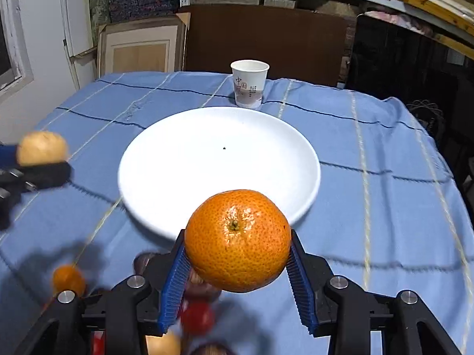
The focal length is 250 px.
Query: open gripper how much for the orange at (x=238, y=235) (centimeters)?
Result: 4.3 cm
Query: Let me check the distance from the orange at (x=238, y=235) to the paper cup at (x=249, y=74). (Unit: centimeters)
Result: 38.4 cm
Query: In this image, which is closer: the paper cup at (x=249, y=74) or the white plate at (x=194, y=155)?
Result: The white plate
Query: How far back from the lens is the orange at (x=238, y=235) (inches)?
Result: 3.6 in
